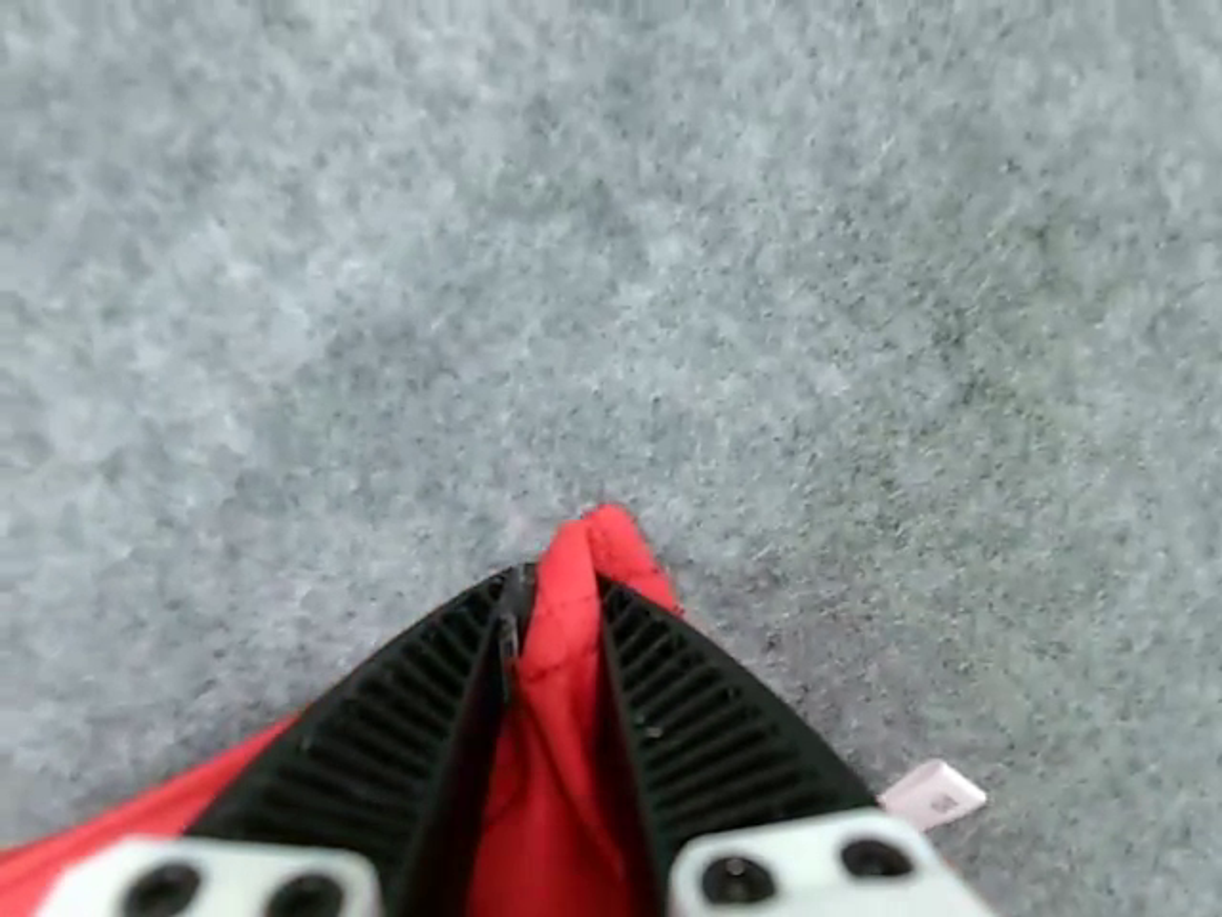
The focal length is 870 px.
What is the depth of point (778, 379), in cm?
13.6
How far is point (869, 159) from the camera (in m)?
0.13
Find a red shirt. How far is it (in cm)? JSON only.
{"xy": [575, 572], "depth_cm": 12.7}
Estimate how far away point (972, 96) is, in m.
0.13
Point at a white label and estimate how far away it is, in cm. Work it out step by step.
Location: (928, 793)
Endpoints: (916, 766), (944, 822)
Span in the image = sqrt((944 - 916)^2 + (822 - 766)^2) = 63 px
Actual span ≈ 1.0 cm
Depth = focal length * actual span / span in the image = 870 * 1.0 / 63 = 13.8 cm
